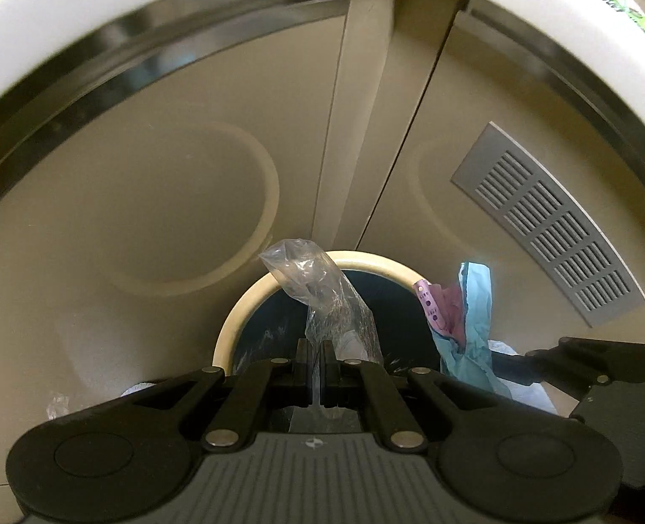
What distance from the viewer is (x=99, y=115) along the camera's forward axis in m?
0.10

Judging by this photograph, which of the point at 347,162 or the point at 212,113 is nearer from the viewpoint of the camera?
the point at 212,113

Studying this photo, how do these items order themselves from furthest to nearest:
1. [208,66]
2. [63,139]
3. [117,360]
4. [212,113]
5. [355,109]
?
[355,109] > [117,360] > [212,113] > [208,66] > [63,139]

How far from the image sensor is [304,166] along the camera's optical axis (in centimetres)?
28.5

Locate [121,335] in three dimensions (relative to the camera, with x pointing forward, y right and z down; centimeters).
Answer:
(21.4, -16.4, 5.9)

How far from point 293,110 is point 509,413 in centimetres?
21.9

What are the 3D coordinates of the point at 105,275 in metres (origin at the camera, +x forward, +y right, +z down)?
(0.164, -0.136, 0.008)

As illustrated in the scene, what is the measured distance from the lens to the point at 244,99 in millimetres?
165

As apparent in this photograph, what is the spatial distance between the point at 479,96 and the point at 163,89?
0.22 m

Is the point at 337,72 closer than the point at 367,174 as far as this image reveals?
Yes

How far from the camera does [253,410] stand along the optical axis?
6.7cm

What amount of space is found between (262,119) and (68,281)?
15.8cm

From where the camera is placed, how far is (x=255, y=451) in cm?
5.4

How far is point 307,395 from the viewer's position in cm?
9.6

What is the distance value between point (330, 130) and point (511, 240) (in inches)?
8.12

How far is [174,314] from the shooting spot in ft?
0.89

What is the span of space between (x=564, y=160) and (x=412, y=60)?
5.87 inches

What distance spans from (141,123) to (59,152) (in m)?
0.04

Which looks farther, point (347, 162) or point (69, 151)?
point (347, 162)

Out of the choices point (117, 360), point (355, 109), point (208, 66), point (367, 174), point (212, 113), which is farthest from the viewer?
point (367, 174)

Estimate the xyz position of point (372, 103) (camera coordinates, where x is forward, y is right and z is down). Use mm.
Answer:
(289, 51, -161)

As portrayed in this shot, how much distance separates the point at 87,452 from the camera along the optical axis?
43 millimetres

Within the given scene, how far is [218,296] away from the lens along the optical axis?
33.0cm
